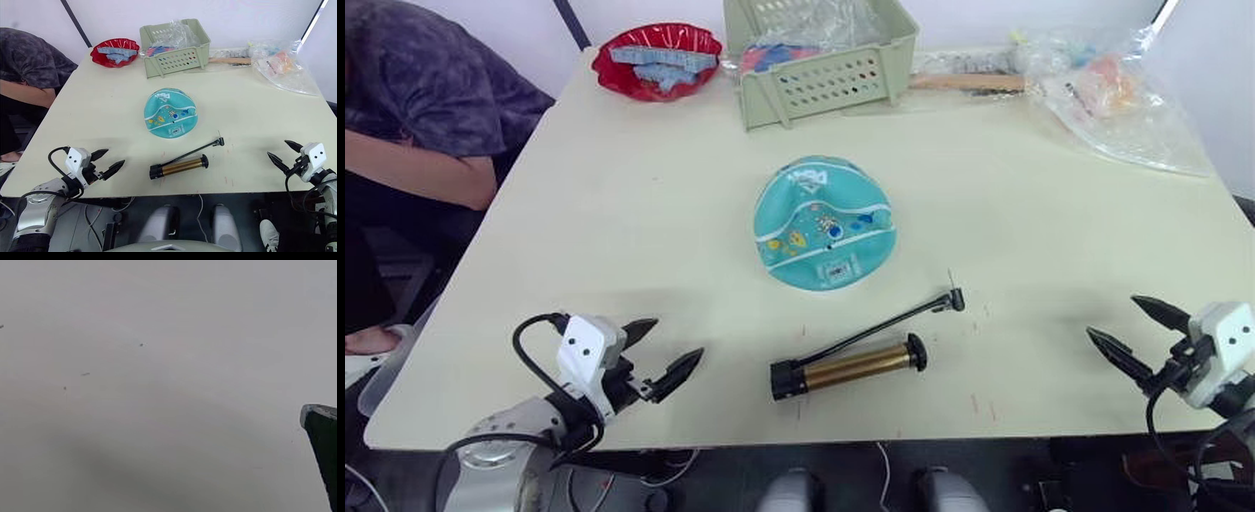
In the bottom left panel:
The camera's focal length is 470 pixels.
**Question:** Find the real distance, not the image one, between point (317, 444) and point (73, 386). Measure in metres.
**Answer:** 0.103 meters

**Question:** How far does the camera sit from point (315, 415)? Measure in metres.
**Answer:** 0.100 meters

**Question:** Find the real distance, not the image one, between point (143, 468) and point (109, 411). Measure in metres.
**Answer:** 0.029 meters

**Question:** I want to know how far point (317, 444) is from the camera. Measure in metres.
**Answer:** 0.101 meters

**Question:** What distance is point (109, 411) from the camera at? Measure in metres.
**Answer:** 0.171 meters

